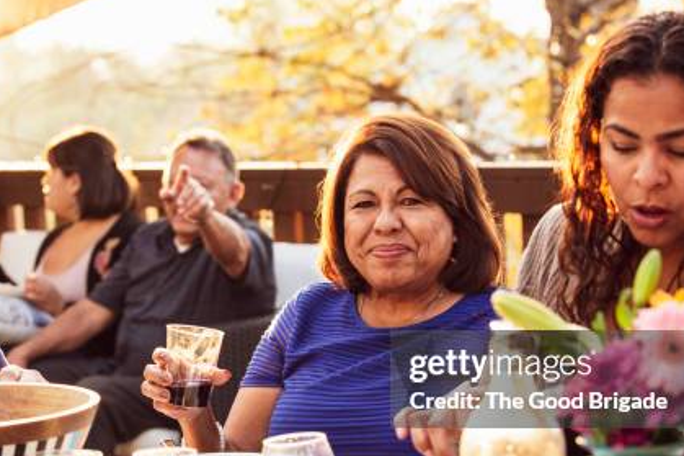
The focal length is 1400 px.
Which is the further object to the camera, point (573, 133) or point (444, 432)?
point (573, 133)

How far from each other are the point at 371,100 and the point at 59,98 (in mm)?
3319

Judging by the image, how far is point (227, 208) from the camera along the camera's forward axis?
4.60 meters

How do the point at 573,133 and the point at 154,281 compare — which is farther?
the point at 154,281

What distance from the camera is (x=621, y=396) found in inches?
51.5

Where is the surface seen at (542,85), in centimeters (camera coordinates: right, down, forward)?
(106, -75, 747)

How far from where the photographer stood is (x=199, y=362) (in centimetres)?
229

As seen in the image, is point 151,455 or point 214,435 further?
point 214,435

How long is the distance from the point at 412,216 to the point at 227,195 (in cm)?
204

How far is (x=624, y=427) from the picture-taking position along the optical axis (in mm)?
1336

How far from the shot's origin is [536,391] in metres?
1.62

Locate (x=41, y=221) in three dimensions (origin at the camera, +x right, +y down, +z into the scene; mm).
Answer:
(-1328, -29, 6174)

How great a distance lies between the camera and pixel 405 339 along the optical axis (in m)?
2.64

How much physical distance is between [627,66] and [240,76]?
6225 mm

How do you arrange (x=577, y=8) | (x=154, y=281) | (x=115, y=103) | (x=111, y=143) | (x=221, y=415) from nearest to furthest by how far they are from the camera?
(x=221, y=415) → (x=154, y=281) → (x=111, y=143) → (x=577, y=8) → (x=115, y=103)

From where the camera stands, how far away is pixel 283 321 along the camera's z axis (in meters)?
2.76

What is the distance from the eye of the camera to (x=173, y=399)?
233cm

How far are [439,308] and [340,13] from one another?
18.1 ft

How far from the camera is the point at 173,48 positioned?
869cm

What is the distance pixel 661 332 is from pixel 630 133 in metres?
0.92

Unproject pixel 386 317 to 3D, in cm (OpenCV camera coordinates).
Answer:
(8, 17, 269)

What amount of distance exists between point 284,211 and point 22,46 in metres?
6.84

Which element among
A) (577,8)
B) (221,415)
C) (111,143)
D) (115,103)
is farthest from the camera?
(115,103)
